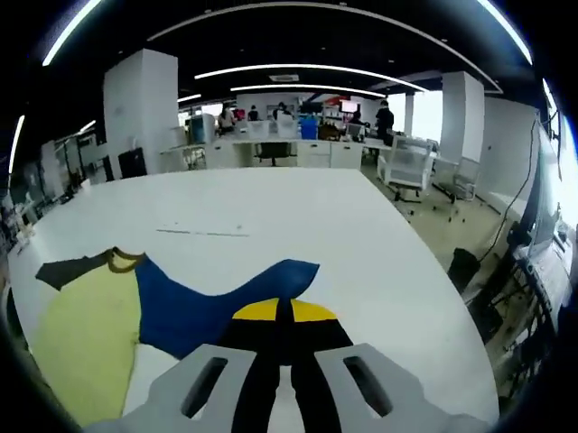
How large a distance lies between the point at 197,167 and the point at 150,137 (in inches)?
53.77

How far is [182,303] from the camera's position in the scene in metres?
0.266

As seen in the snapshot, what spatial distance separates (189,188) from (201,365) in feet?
2.649

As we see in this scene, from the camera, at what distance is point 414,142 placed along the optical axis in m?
1.547

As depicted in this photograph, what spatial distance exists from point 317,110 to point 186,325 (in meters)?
6.498

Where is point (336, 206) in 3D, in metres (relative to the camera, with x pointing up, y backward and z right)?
(0.033, -0.582, 0.158)

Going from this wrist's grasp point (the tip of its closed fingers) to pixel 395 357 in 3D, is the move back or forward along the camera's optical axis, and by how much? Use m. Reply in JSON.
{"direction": "forward", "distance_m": 0.048}

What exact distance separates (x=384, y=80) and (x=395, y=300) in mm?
6835

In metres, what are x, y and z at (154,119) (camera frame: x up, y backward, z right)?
(1.509, -2.160, -2.028)

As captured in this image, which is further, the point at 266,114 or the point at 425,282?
the point at 266,114

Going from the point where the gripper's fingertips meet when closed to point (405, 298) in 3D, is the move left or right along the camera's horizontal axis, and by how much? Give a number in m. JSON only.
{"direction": "right", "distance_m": 0.200}

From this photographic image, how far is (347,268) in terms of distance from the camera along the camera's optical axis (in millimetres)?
346

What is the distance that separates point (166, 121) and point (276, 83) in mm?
4633

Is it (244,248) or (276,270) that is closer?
(276,270)

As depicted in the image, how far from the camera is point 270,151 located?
3.133 meters

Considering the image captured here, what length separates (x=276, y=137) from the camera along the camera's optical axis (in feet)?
7.310

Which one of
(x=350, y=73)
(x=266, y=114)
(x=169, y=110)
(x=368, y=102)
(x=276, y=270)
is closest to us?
(x=276, y=270)

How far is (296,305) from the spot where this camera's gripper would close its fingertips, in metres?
0.027

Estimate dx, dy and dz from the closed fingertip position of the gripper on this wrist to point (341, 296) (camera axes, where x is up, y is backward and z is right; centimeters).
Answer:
(-7.7, -16.0, 8.2)

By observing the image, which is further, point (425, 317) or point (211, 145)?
point (211, 145)

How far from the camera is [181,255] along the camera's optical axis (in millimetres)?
375

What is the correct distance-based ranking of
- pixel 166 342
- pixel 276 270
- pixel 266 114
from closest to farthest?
pixel 276 270 < pixel 166 342 < pixel 266 114

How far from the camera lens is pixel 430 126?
344.1cm

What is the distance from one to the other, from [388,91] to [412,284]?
276.22 inches

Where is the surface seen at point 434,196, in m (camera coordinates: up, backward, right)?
(0.362, -2.609, 2.640)

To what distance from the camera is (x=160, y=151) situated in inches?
95.74

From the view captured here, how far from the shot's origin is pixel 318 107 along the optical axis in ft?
17.825
